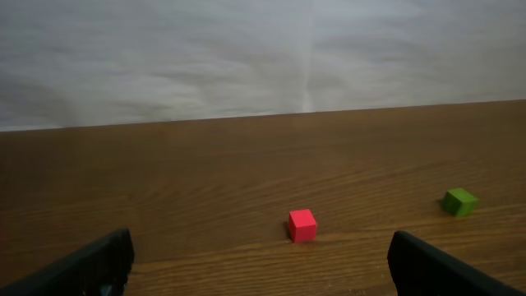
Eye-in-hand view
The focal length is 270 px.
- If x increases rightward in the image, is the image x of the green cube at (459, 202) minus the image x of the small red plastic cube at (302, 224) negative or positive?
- positive
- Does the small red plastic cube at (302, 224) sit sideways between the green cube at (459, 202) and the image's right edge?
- no
